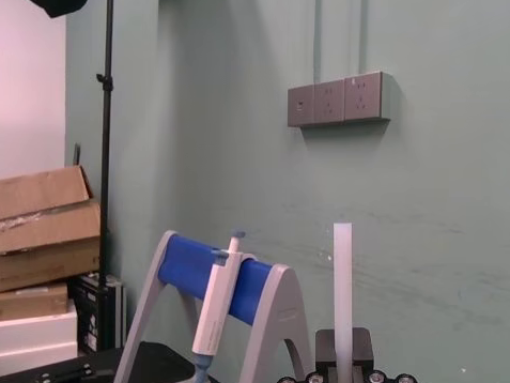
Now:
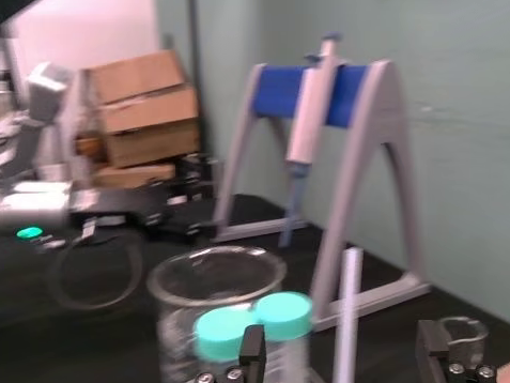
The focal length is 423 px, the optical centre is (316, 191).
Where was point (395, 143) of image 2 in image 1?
[293, 341]
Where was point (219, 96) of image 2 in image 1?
[127, 216]
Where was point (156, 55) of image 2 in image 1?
[61, 171]
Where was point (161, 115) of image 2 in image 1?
[60, 233]
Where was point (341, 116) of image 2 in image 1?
[245, 310]
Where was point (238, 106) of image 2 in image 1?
[147, 228]
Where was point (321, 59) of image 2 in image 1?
[226, 256]
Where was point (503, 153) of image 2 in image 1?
[396, 307]
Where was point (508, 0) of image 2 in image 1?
[393, 176]
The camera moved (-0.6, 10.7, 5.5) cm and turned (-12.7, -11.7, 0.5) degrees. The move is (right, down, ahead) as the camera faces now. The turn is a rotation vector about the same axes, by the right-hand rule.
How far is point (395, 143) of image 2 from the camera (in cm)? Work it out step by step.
In image 1: (293, 341)
Lens distortion: small
Corrected for the turn = (293, 341) rotated by (12.7, 11.7, -0.5) degrees = (380, 242)
Shift in y = 242 - 143 = 99 px
Pixels from centre = 242 - 191 = 51 px
Depth = (focal length * move down - pixels from centre * move ahead) / shift = (423 * 10.7 - 51 * 5.5) / 99 = (4526.1 - 280.5) / 99 = 4245.6 / 99 = 42.9 cm
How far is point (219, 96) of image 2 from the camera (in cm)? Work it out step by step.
In image 1: (127, 216)
Lens distortion: small
Corrected for the turn = (127, 216) rotated by (12.7, 11.7, -0.5) degrees = (222, 124)
Shift in y = 124 - 96 = 28 px
Pixels from centre = 124 - 191 = -67 px
Depth = (focal length * move down - pixels from centre * move ahead) / shift = (423 * 10.7 - (-67) * 5.5) / 28 = (4526.1 - (-368.5)) / 28 = 4894.6 / 28 = 174.8 cm
